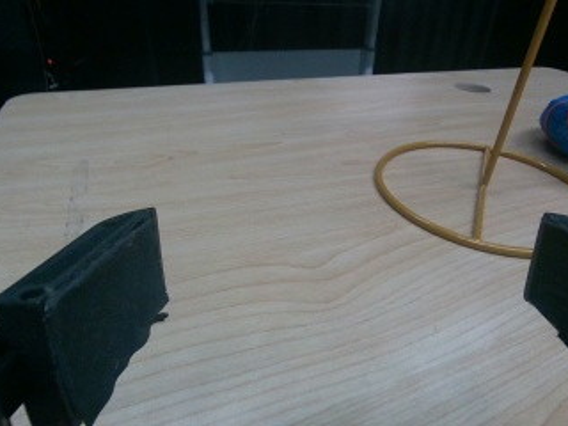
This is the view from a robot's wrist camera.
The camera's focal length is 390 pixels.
Give the depth of pixel 75,400 relative to the camera. Answer: Around 2.5 in.
distance camera pixel 105,215 Answer: It's 9.7 in away.
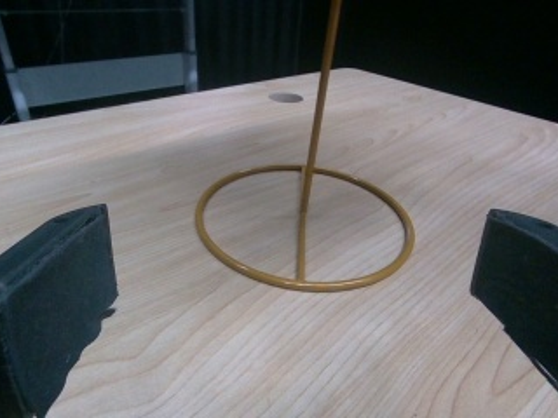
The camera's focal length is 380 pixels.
Give the depth of pixel 410,229 relative to the camera. Answer: Around 11.1 in.
distance camera pixel 117,235 Answer: It's 10.0 in away.
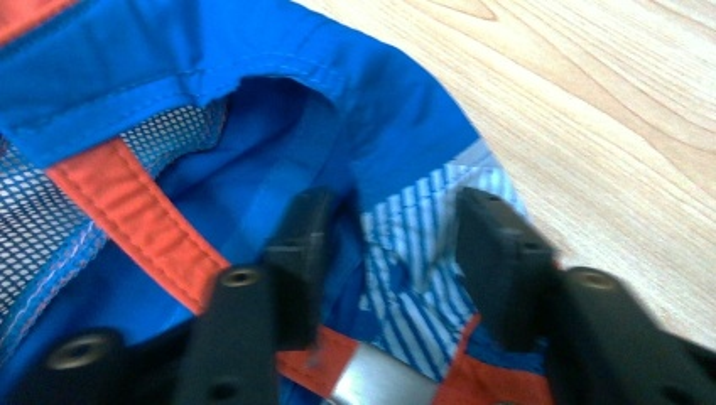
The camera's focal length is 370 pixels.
Give the depth of pixel 227,299 relative to the camera. Answer: Around 2.4 in.
distance camera pixel 222,93 Answer: It's 3.8 in away.
